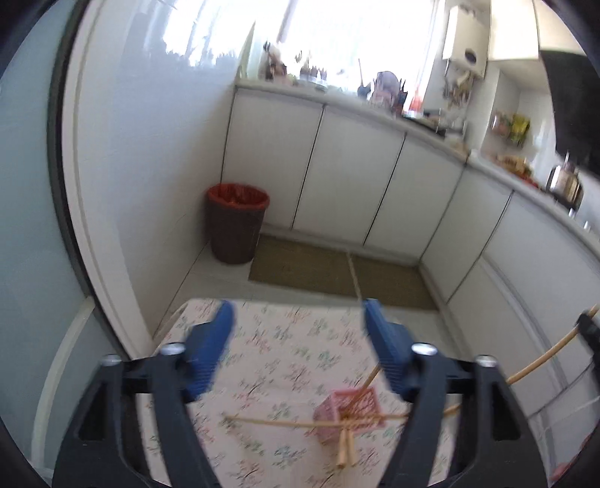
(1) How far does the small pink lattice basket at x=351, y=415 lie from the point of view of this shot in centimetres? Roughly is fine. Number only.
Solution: 29
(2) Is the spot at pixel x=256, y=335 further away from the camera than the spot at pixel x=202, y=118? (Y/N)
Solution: N
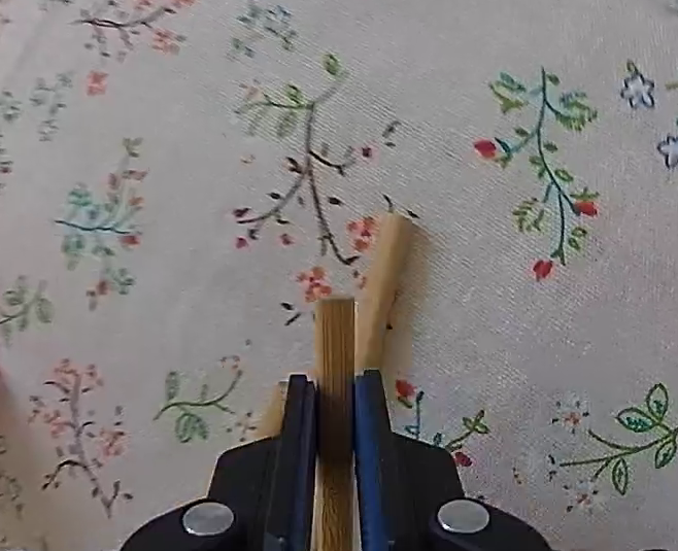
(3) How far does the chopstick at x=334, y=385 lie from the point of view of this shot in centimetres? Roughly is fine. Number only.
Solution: 12
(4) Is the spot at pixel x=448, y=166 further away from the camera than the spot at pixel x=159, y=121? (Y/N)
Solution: N
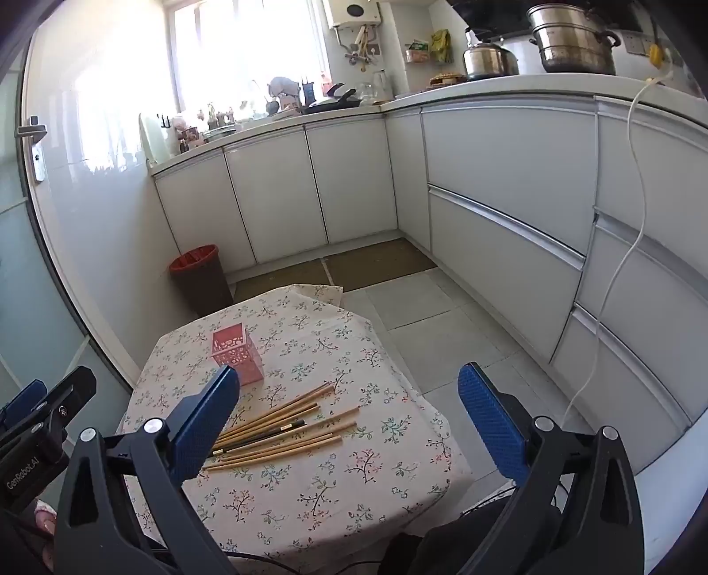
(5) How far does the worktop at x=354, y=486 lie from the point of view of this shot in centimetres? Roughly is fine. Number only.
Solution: 31
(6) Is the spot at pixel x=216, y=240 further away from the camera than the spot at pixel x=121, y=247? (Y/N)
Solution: Y
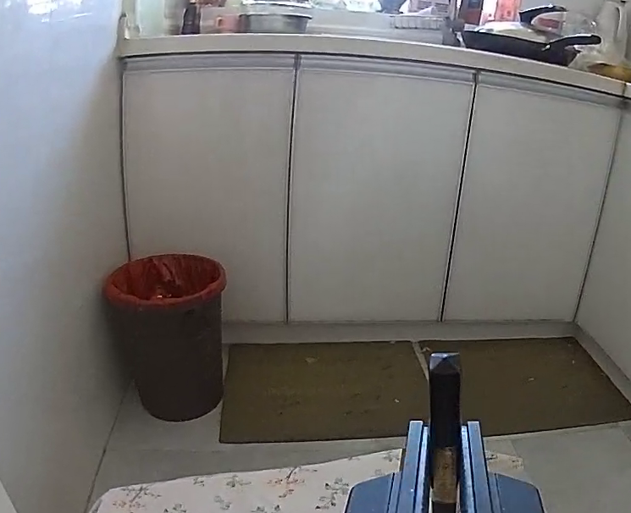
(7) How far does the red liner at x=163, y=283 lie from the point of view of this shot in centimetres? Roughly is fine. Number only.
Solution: 118
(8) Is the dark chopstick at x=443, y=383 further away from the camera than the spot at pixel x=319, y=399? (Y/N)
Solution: N
